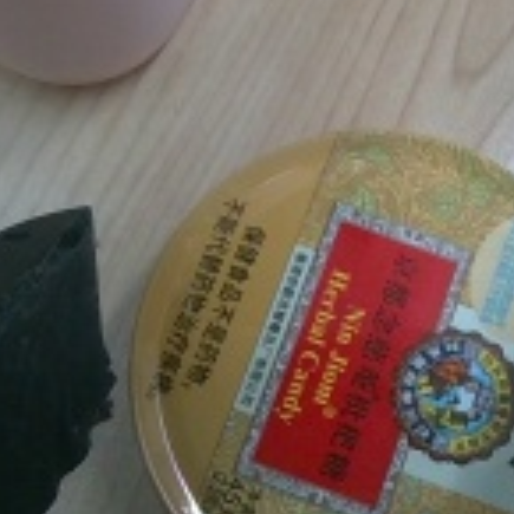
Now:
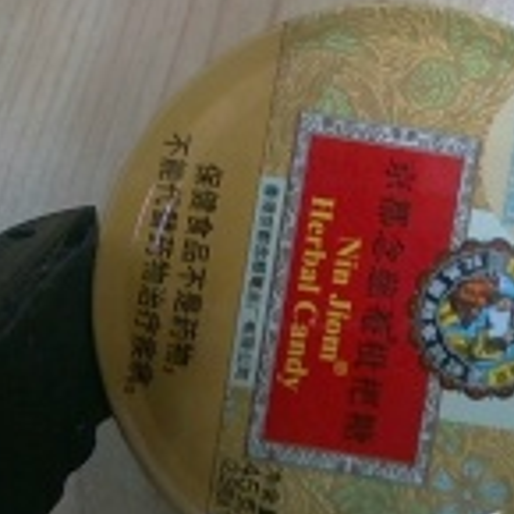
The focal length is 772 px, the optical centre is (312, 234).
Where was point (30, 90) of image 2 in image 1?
[182, 170]
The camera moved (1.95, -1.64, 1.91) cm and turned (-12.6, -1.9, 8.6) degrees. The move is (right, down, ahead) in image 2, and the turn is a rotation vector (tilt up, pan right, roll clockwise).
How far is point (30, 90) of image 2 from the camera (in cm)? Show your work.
Same point in image 1: (182, 170)
Lens distortion: small
Without the rotation = (182, 170) rotated by (12.6, 1.9, -8.6) degrees = (182, 14)
Parallax in x = 182 − 30 = 152 px
Pixels from centre = 182 − 312 = -130 px
Depth = (focal length × move right − pixels from centre × move ahead) / parallax = (772 × 1.95 − (-130) × 1.91) / 152 = (1505.4 − (-248.3)) / 152 = 1753.7 / 152 = 11.5 cm
